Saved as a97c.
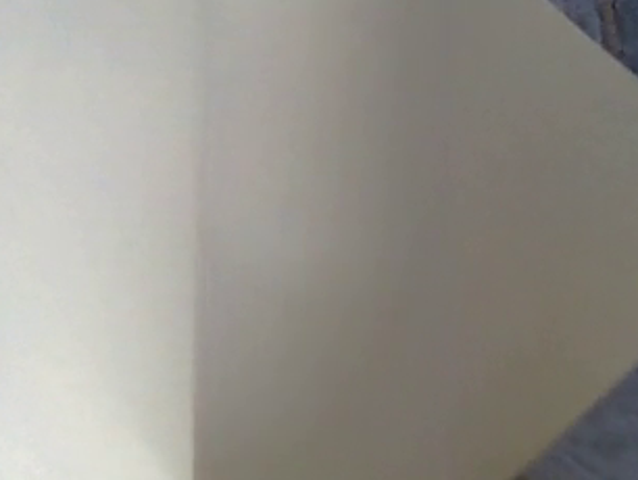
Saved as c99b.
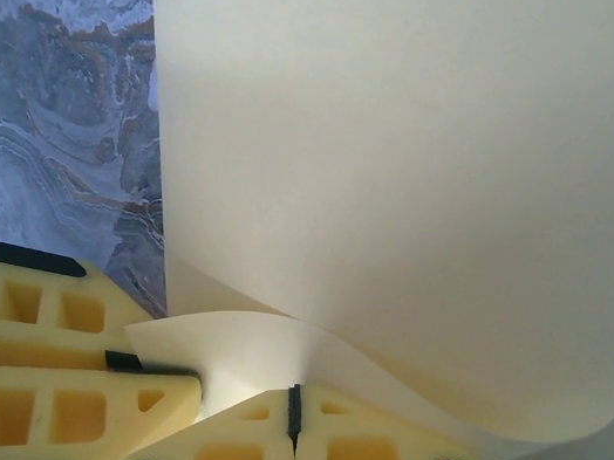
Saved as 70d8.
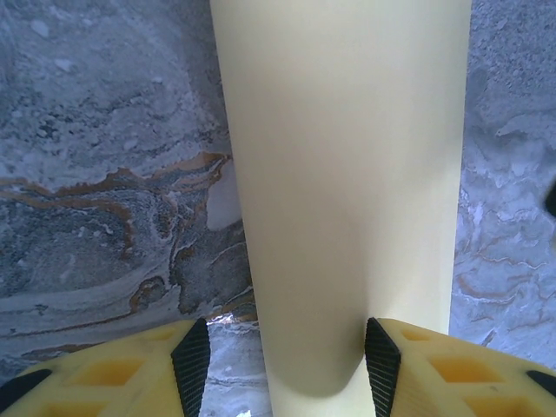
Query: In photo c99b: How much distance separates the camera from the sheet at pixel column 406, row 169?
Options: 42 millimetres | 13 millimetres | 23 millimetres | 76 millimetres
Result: 76 millimetres
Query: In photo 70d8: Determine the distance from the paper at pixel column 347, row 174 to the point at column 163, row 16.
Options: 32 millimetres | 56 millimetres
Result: 56 millimetres
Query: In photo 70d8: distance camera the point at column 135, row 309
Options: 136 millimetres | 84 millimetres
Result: 84 millimetres
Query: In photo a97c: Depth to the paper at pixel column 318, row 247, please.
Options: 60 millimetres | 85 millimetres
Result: 60 millimetres
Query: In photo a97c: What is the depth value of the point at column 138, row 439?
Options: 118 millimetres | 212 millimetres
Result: 118 millimetres
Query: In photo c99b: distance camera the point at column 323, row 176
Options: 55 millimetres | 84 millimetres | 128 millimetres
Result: 84 millimetres
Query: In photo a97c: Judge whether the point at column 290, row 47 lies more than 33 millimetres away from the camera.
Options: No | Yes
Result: Yes
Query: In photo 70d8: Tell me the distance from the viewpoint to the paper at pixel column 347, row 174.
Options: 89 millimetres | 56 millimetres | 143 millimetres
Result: 89 millimetres
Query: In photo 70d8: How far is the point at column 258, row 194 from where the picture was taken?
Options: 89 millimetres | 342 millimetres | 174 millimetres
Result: 89 millimetres
